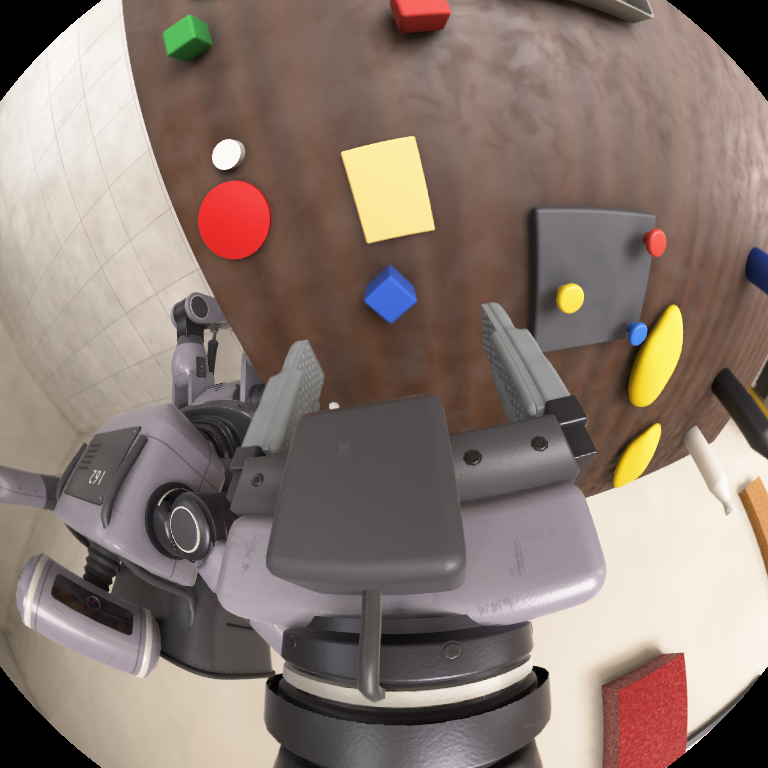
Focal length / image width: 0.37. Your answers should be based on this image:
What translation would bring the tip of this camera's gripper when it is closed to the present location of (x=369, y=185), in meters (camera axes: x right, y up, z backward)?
(-0.019, 0.135, -0.035)

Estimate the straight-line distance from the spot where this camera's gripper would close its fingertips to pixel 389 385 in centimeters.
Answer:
18.4

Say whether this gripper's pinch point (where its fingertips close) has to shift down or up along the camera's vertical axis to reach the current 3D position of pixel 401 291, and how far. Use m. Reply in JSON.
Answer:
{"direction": "up", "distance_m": 0.052}

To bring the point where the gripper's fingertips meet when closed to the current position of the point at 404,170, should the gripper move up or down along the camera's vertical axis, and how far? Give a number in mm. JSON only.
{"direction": "up", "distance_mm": 145}

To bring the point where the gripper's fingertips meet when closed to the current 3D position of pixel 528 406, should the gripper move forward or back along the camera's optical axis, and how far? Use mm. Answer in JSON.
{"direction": "back", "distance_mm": 70}

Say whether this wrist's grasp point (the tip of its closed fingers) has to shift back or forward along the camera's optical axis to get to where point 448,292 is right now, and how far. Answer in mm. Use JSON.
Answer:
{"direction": "forward", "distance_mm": 104}

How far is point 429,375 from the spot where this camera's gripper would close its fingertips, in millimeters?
178

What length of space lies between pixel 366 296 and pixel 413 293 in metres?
0.04

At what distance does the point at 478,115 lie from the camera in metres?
0.15

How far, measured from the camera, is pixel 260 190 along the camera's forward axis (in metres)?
0.19

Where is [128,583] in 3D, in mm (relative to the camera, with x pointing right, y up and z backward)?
(-517, -404, -311)

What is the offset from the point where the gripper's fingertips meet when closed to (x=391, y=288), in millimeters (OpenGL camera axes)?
(-1, 54, -67)

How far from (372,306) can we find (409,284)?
0.137ft

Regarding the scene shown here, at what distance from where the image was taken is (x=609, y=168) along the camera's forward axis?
6.13 inches

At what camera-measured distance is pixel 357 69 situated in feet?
0.41

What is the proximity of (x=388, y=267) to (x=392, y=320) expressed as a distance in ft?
0.16

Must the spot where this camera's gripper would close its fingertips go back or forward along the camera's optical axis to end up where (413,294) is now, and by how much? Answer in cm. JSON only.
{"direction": "forward", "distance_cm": 7.8}

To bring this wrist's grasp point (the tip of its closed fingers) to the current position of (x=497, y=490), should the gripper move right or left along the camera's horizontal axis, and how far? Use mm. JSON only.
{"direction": "right", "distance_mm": 19}

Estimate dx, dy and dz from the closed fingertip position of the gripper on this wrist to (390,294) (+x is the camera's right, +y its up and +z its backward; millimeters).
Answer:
(-2, 50, -71)

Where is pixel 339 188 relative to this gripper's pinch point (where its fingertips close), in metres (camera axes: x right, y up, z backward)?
(-0.043, 0.137, -0.040)
